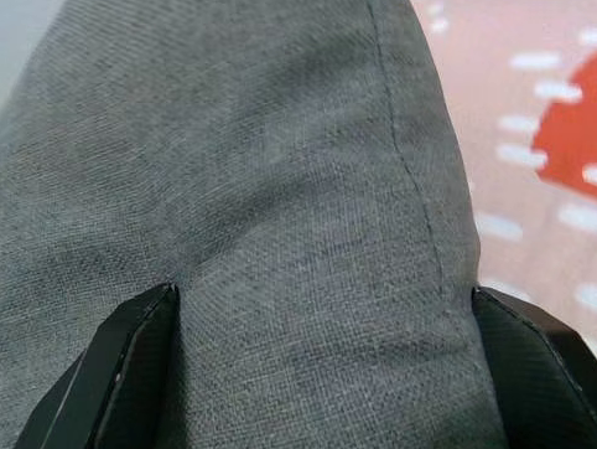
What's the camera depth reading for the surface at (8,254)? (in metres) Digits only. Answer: 0.118
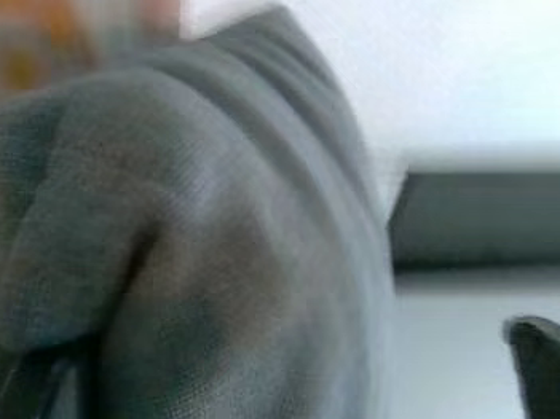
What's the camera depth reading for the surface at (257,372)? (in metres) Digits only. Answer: 0.093
